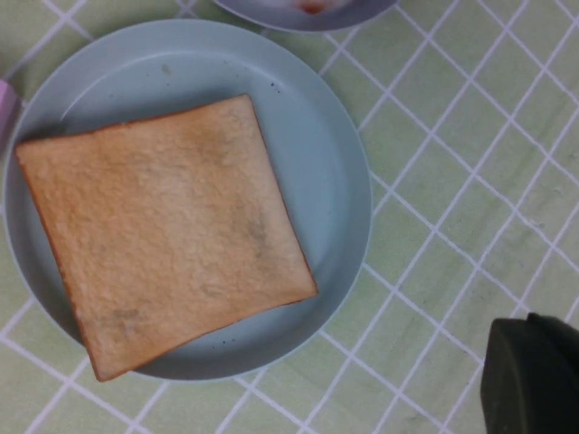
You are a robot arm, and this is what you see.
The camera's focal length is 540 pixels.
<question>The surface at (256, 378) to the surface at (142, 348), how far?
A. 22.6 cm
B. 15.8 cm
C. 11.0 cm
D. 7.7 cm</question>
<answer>D</answer>
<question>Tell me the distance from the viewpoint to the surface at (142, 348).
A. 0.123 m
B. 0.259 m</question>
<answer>B</answer>
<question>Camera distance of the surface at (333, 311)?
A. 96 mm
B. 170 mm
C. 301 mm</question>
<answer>C</answer>
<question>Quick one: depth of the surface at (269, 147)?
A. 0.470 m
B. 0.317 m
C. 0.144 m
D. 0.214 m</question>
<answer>B</answer>
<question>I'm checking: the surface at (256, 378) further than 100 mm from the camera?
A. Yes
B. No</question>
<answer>A</answer>
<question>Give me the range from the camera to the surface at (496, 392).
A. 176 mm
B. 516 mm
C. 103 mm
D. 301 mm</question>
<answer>C</answer>
